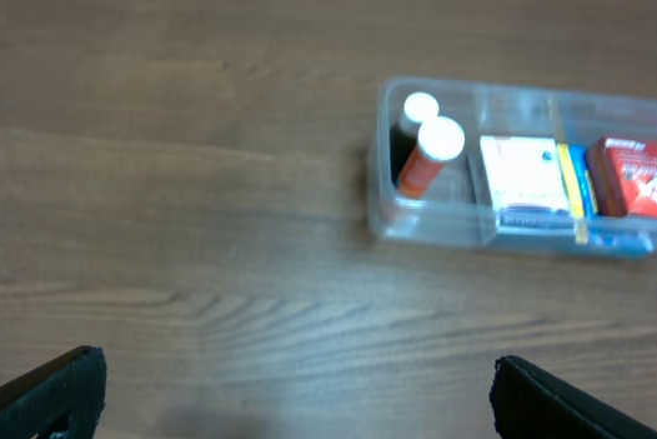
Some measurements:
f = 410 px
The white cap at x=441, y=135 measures 3.4 centimetres across.
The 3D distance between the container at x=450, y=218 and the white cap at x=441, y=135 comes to 8.6 centimetres.
